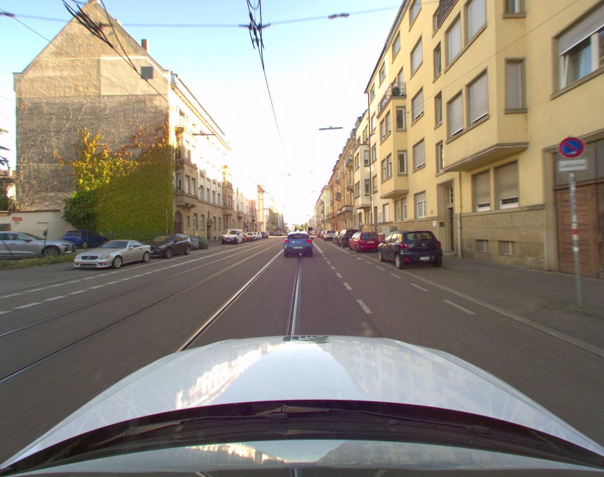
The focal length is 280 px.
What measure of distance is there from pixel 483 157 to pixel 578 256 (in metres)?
4.31

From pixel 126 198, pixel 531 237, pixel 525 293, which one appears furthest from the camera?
pixel 126 198

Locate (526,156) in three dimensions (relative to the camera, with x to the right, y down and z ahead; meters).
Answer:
(7.50, -2.73, 9.34)

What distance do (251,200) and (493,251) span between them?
6035 cm

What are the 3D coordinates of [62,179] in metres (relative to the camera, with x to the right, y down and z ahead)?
(-22.67, -5.57, 26.52)

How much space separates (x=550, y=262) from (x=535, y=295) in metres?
3.54

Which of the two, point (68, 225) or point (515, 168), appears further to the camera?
point (68, 225)

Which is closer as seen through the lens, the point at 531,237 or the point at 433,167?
the point at 531,237

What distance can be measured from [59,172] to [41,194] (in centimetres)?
274

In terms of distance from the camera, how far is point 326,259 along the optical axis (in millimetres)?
14740

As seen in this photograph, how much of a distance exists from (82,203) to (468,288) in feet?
103

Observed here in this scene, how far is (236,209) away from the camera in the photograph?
52675 mm

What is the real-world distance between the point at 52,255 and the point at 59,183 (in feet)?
51.8

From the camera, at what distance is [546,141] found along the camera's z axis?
8527mm

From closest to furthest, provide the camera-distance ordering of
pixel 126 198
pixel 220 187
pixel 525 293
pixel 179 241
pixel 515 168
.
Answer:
pixel 525 293, pixel 515 168, pixel 179 241, pixel 126 198, pixel 220 187

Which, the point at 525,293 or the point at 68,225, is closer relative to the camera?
the point at 525,293

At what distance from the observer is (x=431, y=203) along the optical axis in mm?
16293

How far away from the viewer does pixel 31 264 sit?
12902 mm

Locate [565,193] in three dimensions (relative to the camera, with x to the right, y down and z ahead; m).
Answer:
(7.73, -1.31, 8.22)

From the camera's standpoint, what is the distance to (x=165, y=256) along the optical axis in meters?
18.0

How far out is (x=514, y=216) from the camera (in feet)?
32.5

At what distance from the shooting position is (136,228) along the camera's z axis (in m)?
26.5

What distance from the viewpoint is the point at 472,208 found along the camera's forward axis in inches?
491
